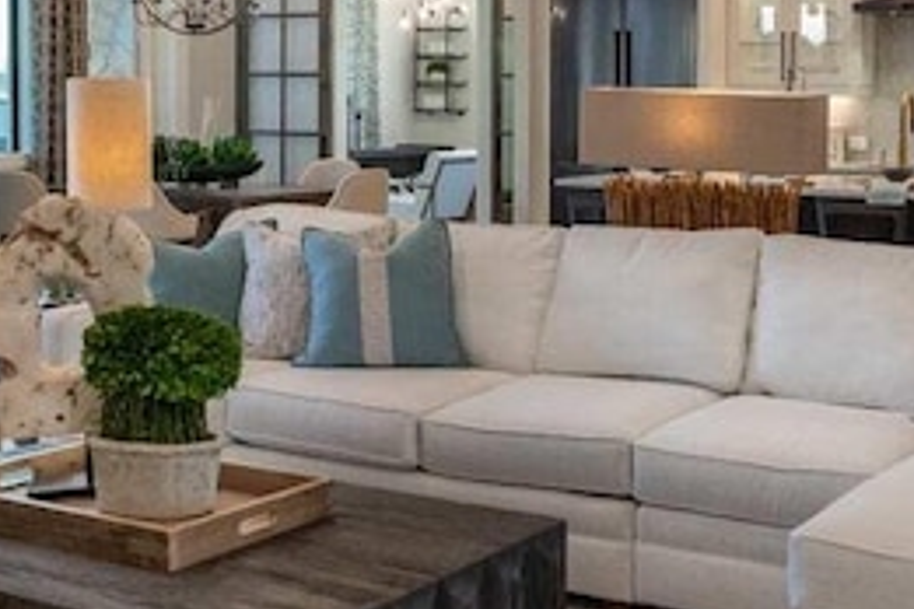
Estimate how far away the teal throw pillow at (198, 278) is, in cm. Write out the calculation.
Edges: (150, 278), (245, 278)
True size ≈ 28.2 cm
Size in the image = 245 - 150 = 95 px
Focal length ≈ 1520 px
Depth = focal length × true size / size in the image = 1520 × 28.2 / 95 = 451.2 cm
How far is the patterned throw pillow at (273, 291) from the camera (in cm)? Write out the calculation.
Edges: (276, 228), (271, 360)
True size ≈ 38.8 cm
Size in the image = √((276 - 271)² + (360 - 228)²) = 132 px
Depth = focal length × true size / size in the image = 1520 × 38.8 / 132 = 446.8 cm
